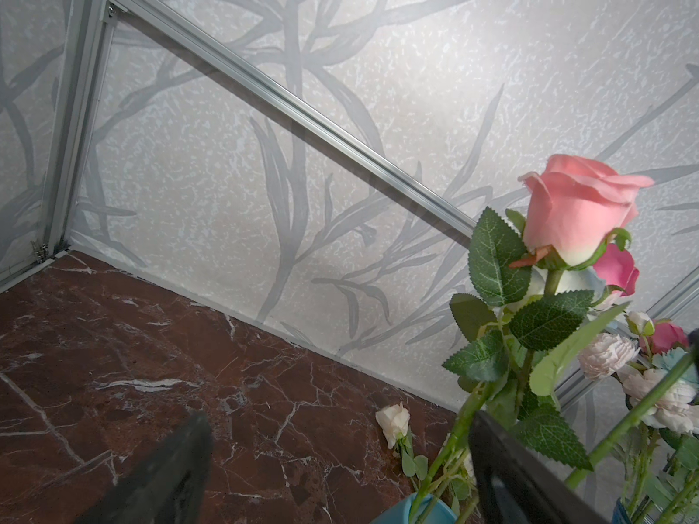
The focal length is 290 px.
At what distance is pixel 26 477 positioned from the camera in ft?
0.895

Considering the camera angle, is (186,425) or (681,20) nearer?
(186,425)

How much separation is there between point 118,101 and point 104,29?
0.087 meters

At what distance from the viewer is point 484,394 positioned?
0.705 feet

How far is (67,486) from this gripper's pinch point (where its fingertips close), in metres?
0.373

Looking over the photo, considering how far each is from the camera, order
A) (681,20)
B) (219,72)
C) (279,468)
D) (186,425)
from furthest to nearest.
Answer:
(681,20)
(219,72)
(279,468)
(186,425)

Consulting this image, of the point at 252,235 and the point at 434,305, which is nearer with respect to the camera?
the point at 252,235

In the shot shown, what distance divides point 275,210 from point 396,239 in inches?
9.67

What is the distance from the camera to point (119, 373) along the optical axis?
388mm

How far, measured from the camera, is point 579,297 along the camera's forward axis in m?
0.183

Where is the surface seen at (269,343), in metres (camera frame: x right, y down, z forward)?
(-0.162, 0.154, 0.591)

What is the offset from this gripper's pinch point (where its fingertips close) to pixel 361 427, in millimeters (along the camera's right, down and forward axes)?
(27, 243, 466)

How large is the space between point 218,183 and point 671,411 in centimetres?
70.9

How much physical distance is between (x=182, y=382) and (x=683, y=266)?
105.2cm

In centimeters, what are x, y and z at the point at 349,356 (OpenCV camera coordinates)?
(0.0, 21.3, 71.1)

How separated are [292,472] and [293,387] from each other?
5.44 inches

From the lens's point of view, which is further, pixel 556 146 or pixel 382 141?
pixel 556 146

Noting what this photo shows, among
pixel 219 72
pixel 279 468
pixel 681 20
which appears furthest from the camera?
pixel 681 20

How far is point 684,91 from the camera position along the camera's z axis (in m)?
0.530

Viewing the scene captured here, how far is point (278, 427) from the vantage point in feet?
1.512

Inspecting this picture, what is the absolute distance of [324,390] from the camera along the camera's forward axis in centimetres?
57.9

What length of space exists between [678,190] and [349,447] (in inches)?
31.35

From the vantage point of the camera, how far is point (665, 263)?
0.686m

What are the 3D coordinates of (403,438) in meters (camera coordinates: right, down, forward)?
(0.100, 0.311, 0.558)

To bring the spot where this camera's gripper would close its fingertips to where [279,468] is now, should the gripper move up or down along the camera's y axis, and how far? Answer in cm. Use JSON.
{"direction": "down", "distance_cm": 22.4}

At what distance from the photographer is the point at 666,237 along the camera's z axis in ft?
2.155

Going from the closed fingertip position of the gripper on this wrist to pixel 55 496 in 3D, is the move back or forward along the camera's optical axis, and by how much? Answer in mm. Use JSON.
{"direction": "forward", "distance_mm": 180}
